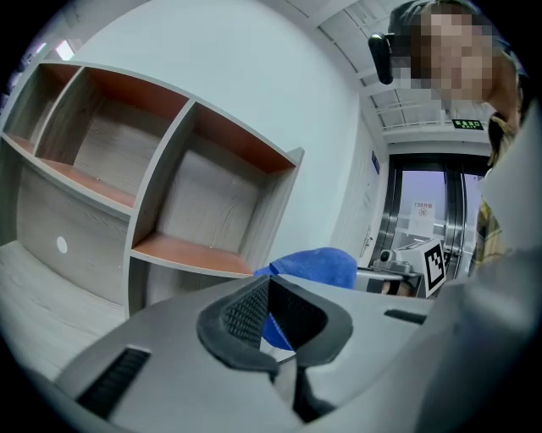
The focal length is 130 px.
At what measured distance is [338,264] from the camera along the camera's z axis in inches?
4.90

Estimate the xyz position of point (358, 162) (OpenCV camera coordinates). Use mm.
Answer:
(681, -409, 840)

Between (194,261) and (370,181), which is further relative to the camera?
(370,181)

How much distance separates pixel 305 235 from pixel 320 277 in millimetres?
463

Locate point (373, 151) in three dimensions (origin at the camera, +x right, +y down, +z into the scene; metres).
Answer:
(1.051, -0.655, 1.031)

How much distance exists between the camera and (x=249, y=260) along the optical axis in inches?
12.51

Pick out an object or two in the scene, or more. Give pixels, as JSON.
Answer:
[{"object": "metal-framed glass door", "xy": [423, 211]}]

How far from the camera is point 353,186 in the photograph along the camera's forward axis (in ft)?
2.696

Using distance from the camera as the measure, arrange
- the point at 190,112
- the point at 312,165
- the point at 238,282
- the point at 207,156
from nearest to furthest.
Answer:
the point at 238,282 < the point at 190,112 < the point at 207,156 < the point at 312,165

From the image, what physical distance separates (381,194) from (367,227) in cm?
52.0

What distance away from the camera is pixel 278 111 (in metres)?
0.399

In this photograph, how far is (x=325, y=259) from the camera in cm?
13.1

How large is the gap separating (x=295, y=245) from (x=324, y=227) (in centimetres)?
21.4

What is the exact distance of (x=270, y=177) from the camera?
37.6cm

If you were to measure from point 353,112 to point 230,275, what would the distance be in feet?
4.074

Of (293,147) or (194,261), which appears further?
(293,147)

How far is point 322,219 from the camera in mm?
617

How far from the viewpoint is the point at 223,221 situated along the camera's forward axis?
0.354m
